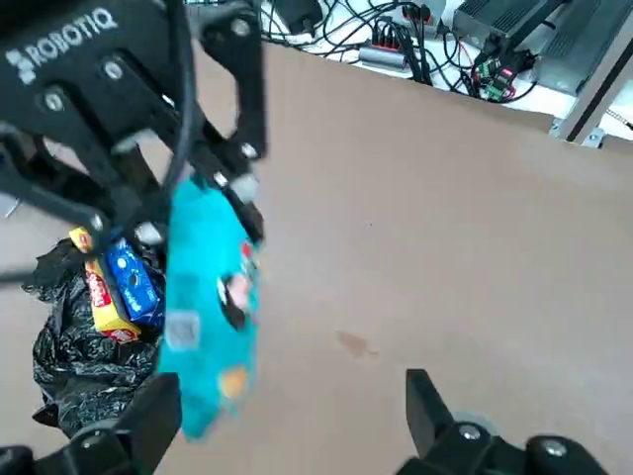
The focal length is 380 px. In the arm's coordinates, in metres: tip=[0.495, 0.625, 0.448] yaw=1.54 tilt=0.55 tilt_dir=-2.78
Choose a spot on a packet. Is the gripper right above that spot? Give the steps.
Packet: pixel (209, 308)
Going straight down, the gripper lands at: (382, 390)
Error right in the picture ~ -0.040 m
Error up in the picture ~ 0.029 m
Picture right, in the arm's axes = (cos(yaw), sin(yaw)) = (cos(1.54), sin(1.54)) = (0.031, 1.000)
Picture up, in the arm's axes = (-sin(yaw), cos(yaw)) = (-1.000, 0.031)
Move = error right * picture right + error up * picture up = -0.040 * (0.031, 1.000) + 0.029 * (-1.000, 0.031) = (-0.030, -0.039) m
Goal = tip + move = (0.495, 0.625) + (-0.030, -0.039) = (0.465, 0.586) m
Distance to move = sqrt((-0.030)**2 + (-0.039)**2) = 0.049 m
Lined up (within 0.02 m)? 0.049 >= 0.02, so no
